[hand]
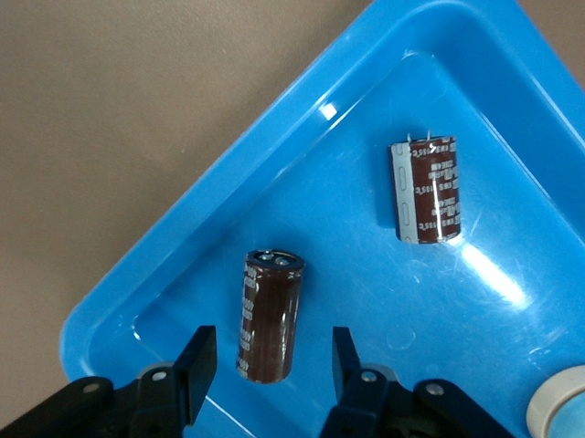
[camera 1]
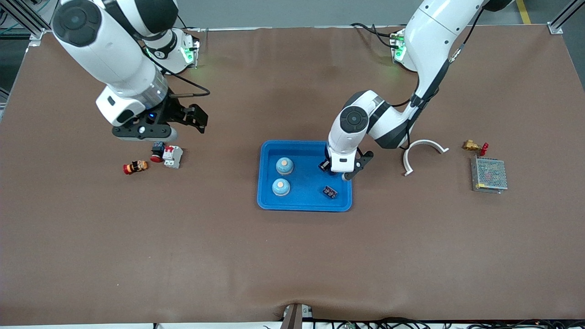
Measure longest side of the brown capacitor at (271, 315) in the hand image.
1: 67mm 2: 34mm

1

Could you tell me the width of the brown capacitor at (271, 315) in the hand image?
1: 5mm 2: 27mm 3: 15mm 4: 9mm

2

